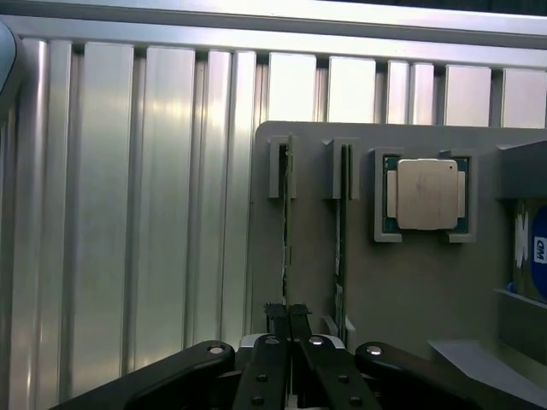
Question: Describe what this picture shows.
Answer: A black gripper reaches over a grey plate holding a square metal-topped chip and two thin upright boards, with ridged silver metal behind and to the left.

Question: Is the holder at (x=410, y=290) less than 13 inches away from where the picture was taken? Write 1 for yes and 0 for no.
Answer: 1

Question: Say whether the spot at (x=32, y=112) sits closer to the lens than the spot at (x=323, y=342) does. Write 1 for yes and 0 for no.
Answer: 0

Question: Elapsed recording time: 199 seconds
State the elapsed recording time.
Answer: 199 seconds

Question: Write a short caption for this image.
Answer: A gripper poised over computer parts in a grey holder.

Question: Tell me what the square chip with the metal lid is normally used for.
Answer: It is normally used to process instructions and run programs in a computer.

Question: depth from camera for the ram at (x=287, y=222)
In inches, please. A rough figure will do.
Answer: Maybe 8 inches.

